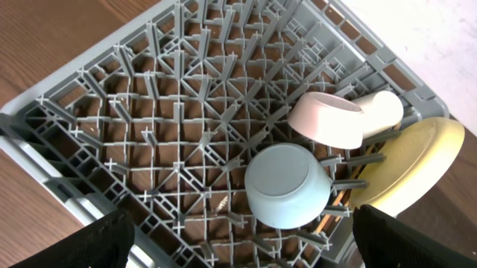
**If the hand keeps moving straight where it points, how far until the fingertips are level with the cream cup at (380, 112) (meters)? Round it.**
About 0.28 meters

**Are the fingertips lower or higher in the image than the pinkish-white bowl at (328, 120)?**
Lower

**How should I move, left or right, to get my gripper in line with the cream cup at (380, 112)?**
Right

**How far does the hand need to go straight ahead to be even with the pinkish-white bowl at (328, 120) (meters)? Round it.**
About 0.24 meters

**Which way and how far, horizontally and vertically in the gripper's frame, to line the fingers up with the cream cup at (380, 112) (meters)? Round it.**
Right 0.21 meters, down 0.06 meters

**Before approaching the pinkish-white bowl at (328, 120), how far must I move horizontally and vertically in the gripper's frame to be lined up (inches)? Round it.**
Right 5 inches, down 2 inches

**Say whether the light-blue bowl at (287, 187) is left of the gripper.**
Nope

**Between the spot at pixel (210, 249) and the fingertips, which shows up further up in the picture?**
The fingertips

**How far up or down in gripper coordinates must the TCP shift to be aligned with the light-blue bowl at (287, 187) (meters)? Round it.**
Down 0.12 meters

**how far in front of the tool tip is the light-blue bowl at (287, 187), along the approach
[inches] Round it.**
About 7 inches

